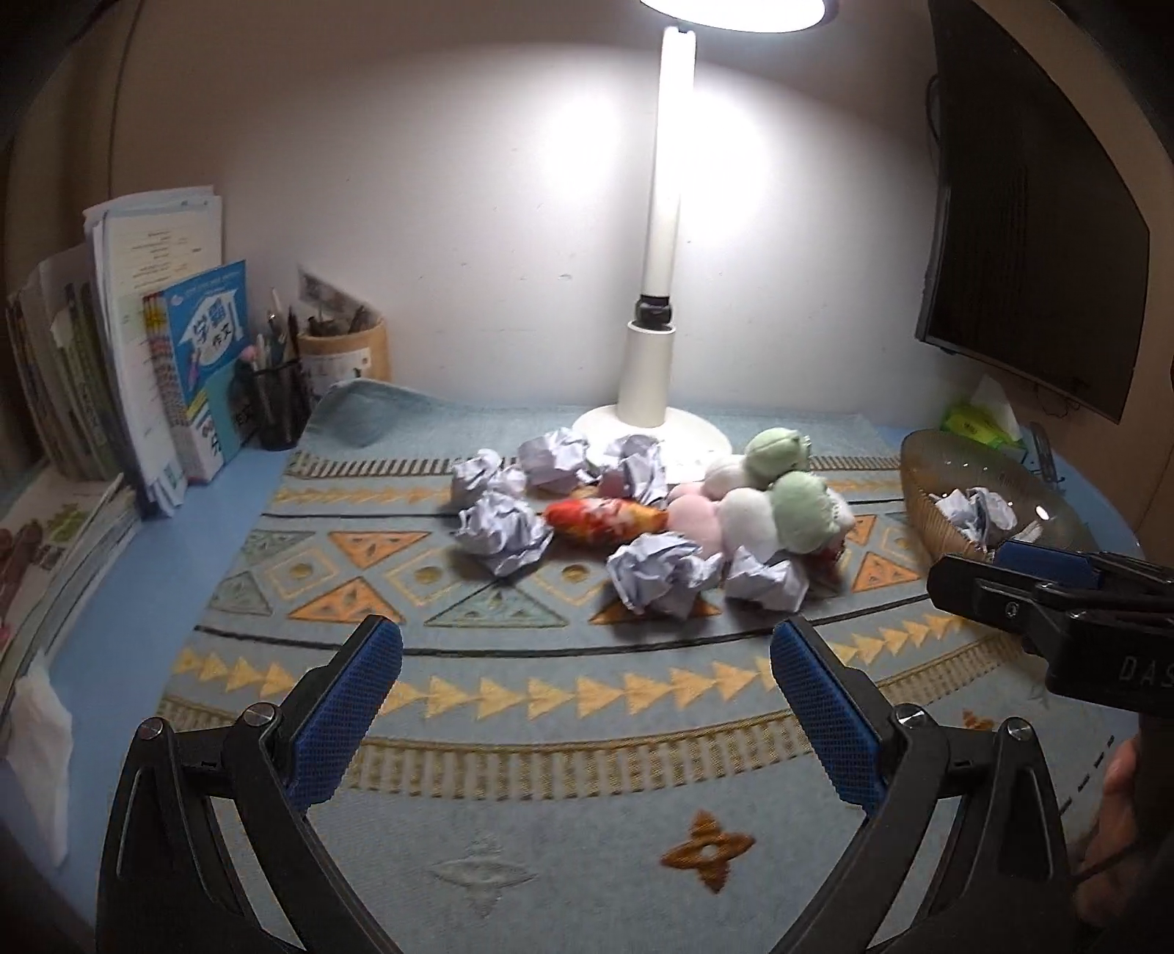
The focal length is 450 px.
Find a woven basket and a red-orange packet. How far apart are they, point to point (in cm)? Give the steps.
Woven basket: pixel (932, 470), depth ≈ 37.1 cm
Red-orange packet: pixel (606, 518), depth ≈ 29.4 cm
Offset across the image ≈ 35.8 cm
Depth offset = 37.1 - 29.4 = 7.7 cm
Distance = √(offset across the image² + depth offset²) = √(35.8² + 7.7²) = 36.6 cm
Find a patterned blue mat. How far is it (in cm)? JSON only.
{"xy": [514, 734], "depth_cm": 19.9}
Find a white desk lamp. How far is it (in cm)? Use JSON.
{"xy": [650, 382], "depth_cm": 41.6}
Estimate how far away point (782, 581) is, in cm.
24.8
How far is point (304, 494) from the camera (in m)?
0.348
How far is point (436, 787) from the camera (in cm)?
17.0
